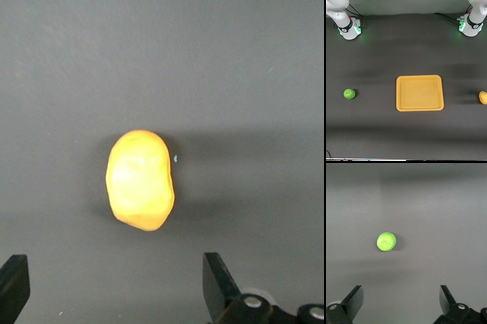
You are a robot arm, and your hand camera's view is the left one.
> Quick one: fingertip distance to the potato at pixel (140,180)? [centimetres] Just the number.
11.2
